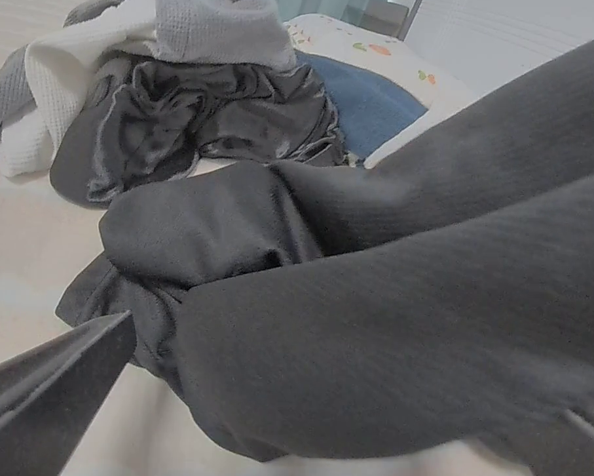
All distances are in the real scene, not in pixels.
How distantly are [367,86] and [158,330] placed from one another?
27.4 cm

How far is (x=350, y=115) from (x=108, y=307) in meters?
0.26

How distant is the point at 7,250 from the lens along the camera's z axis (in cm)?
14.2

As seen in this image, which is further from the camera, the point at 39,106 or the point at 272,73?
the point at 272,73

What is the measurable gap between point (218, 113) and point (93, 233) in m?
0.14

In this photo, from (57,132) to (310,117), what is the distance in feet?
0.68

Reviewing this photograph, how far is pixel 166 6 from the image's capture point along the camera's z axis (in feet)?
0.54

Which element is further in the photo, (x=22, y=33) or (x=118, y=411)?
(x=22, y=33)

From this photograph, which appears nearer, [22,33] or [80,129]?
[80,129]

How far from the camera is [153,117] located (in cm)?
21.1

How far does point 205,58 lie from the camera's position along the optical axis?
206mm

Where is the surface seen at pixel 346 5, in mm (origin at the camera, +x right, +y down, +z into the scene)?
(235, -1036, 1293)

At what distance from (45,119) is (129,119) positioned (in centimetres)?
5.4

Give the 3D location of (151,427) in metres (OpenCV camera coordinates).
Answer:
(-0.055, 0.076, 0.123)

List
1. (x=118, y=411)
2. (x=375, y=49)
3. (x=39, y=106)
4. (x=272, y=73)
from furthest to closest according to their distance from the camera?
(x=375, y=49) → (x=272, y=73) → (x=39, y=106) → (x=118, y=411)

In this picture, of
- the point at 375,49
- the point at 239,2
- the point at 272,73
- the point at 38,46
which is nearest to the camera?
the point at 38,46

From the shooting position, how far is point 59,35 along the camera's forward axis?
5.98 inches

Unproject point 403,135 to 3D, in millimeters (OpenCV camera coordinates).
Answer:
(94, -87, 283)

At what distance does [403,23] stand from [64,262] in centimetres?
132.6

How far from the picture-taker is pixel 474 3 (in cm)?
73.1

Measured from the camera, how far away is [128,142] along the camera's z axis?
19.5 centimetres

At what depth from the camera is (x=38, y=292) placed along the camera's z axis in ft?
0.45

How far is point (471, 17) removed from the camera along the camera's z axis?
0.74 metres
